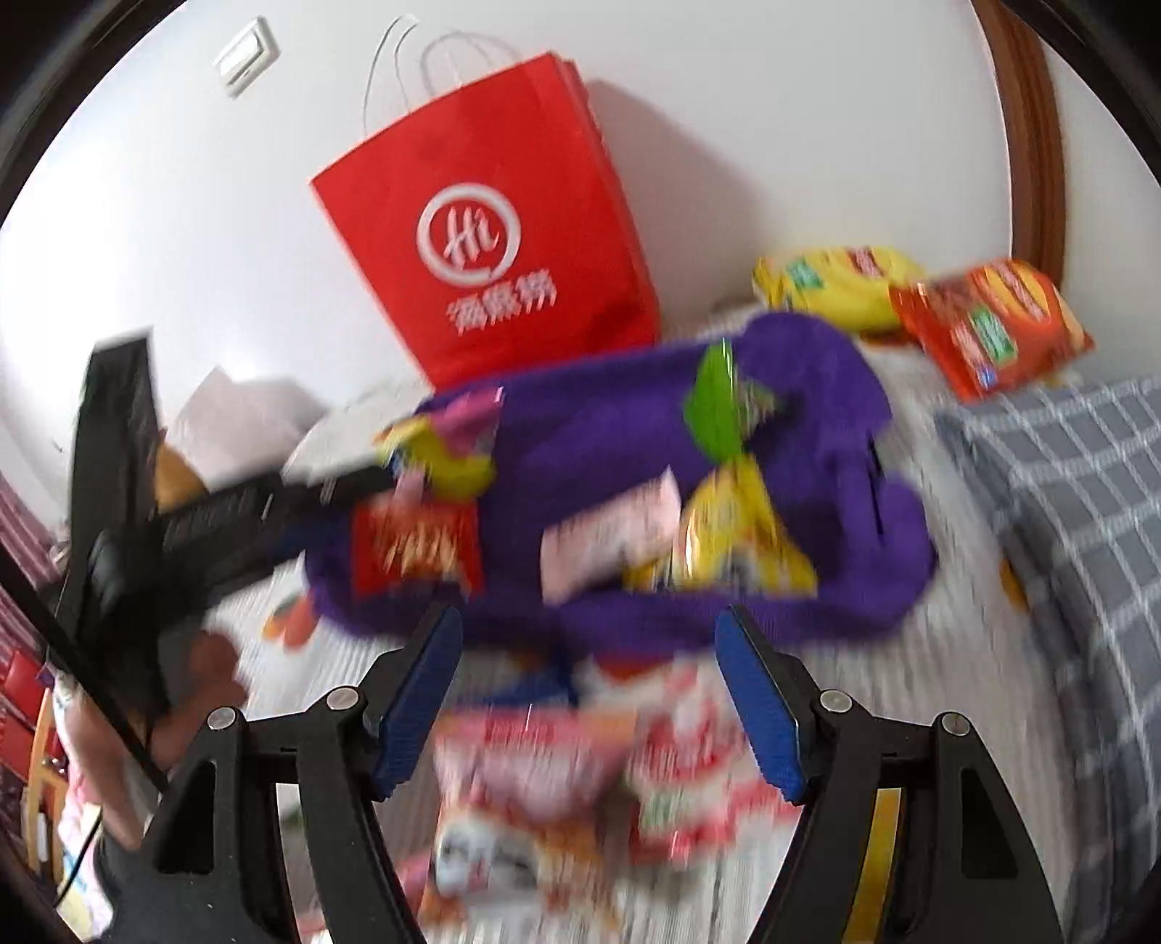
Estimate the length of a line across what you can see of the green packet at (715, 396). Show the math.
True span ~ 4.4 cm
Edges: (696, 374), (750, 436)
Span in pixels = sqrt((750 - 696)**2 + (436 - 374)**2) = 82 px
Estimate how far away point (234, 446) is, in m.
0.485
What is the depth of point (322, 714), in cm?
6.4
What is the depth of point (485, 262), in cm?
31.2
